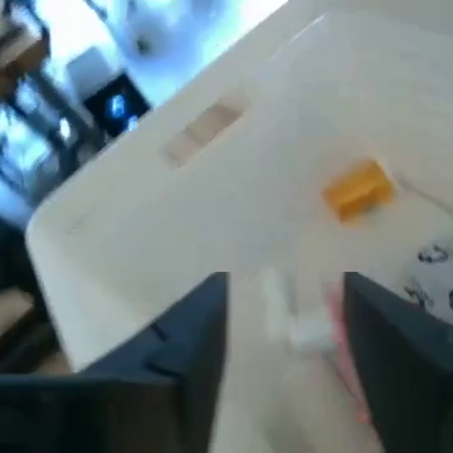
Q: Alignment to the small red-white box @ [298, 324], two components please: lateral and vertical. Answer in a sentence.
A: The gripper is lined up with the small red-white box once it moves 27 mm to the right and 154 mm down.
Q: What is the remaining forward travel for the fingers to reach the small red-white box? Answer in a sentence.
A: Counting only the direction the gripper points, the small red-white box is ahead of the jaw tips by 218 mm.
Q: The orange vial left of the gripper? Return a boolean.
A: false
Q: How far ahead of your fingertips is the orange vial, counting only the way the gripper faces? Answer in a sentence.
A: In the gripper's forward direction, the gap from the tips to the orange vial measures 301 mm.
